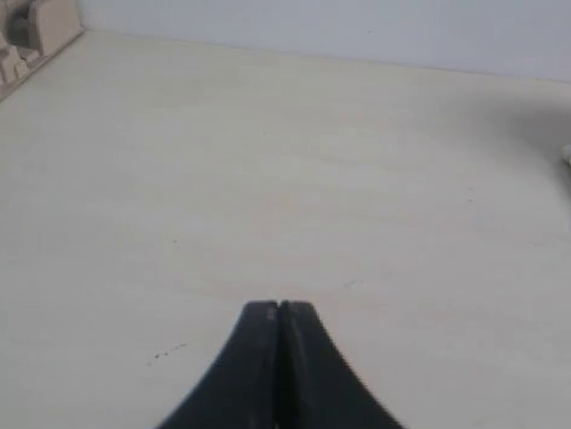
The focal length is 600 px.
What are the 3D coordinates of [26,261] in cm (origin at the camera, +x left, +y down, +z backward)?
(16.3, 3.0, -37.9)

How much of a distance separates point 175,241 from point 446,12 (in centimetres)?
38.8

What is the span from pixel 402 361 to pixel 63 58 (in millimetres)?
481

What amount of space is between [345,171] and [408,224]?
2.95 inches

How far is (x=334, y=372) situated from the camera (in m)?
0.090

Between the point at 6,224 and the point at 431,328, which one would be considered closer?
the point at 431,328

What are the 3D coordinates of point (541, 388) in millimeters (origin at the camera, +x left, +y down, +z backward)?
(-134, 91, -324)

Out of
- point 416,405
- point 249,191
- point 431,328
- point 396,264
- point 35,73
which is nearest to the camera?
point 416,405

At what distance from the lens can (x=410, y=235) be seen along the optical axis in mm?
419

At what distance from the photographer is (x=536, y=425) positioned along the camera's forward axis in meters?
0.306

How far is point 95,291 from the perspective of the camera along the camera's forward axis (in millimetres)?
361

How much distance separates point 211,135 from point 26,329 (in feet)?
0.771

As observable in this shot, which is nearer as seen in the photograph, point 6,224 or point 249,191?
point 6,224

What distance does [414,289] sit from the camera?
0.376m

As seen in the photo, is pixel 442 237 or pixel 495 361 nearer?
pixel 495 361

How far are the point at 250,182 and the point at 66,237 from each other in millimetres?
139

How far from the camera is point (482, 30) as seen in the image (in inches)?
24.21

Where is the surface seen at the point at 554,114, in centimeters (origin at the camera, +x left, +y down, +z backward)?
(-25.7, -9.5, -57.4)

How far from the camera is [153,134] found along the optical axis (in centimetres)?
51.0

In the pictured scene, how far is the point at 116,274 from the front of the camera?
0.374 meters

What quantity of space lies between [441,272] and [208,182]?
0.184 metres

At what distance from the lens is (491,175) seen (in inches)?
19.09

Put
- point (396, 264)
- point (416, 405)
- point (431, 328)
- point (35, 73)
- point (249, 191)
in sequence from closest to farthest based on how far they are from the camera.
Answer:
1. point (416, 405)
2. point (431, 328)
3. point (396, 264)
4. point (249, 191)
5. point (35, 73)
